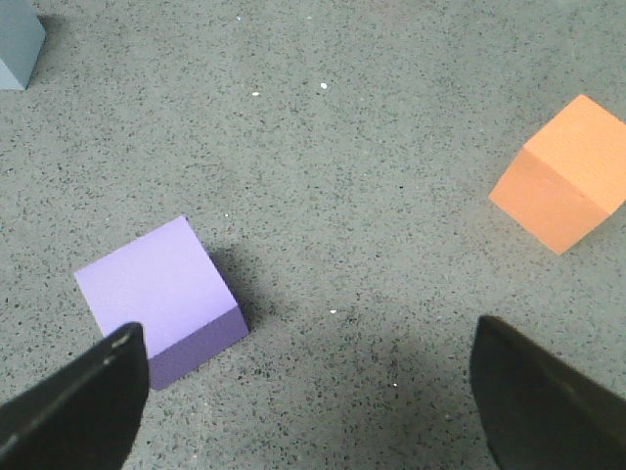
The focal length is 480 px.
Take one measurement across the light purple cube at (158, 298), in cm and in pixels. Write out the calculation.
Real size ≈ 7.8 cm
Edge pixels: (126, 246), (198, 364)
Apparent size = sqrt((198 - 126)^2 + (364 - 246)^2) = 138 px
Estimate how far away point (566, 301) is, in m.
0.305
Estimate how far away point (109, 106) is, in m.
0.363
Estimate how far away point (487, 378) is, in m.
0.108
